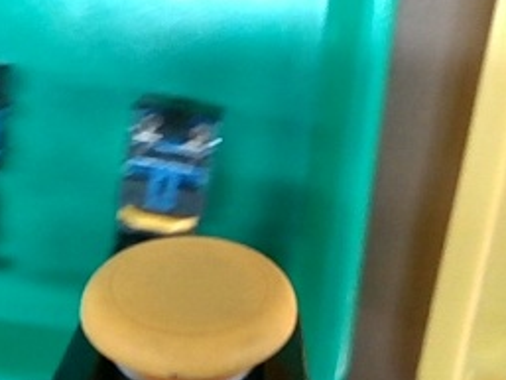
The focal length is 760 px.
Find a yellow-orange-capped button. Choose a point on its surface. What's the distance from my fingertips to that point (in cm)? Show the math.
Where the fingertips would meet: at (194, 359), depth: about 16.4 cm
Yellow-orange-capped button: at (186, 310), depth: about 13.0 cm
Forward = object depth - fingertip depth = 13.0 - 16.4 = -3.4 cm
Right of the fingertips: about 0.1 cm
Down from the fingertips: about -2.1 cm
Distance = sqrt(forward^2 + right^2 + down^2) = sqrt((-3.4)^2 + 0.1^2 + (-2.1)^2) = 4.0 cm
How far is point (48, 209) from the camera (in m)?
0.286
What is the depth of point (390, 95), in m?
0.279
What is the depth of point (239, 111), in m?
0.280
